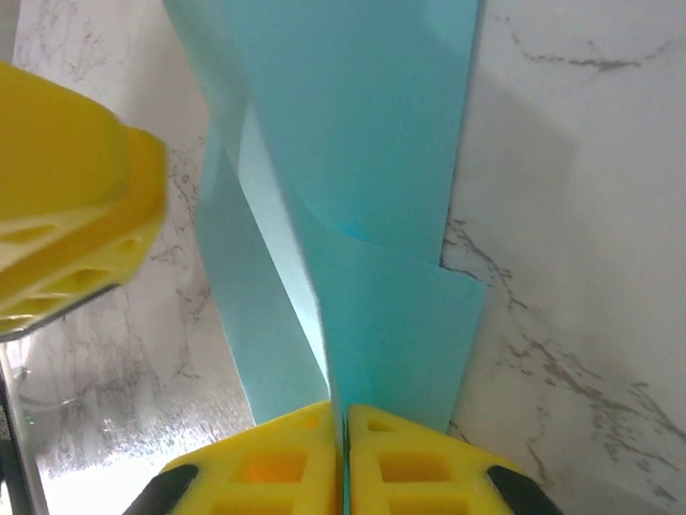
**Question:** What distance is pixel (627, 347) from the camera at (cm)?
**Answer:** Approx. 6 cm

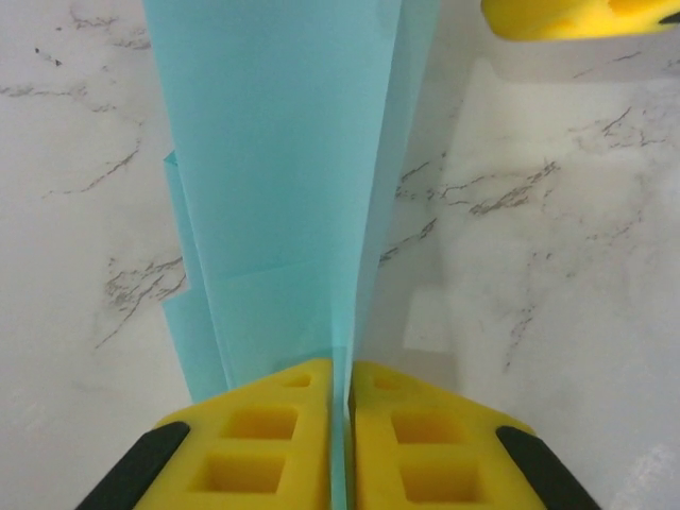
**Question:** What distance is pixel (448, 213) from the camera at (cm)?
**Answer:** Approx. 11 cm

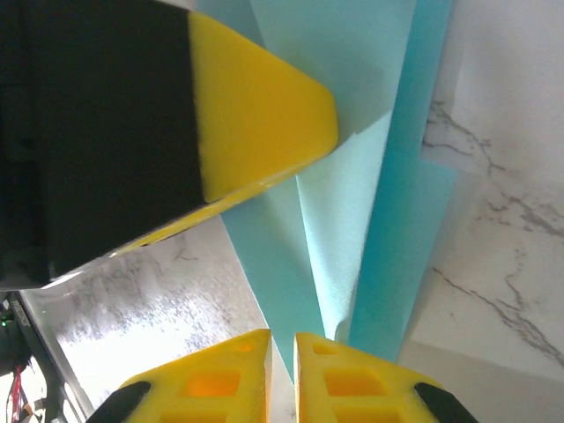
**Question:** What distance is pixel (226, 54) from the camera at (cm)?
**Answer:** Approx. 6 cm

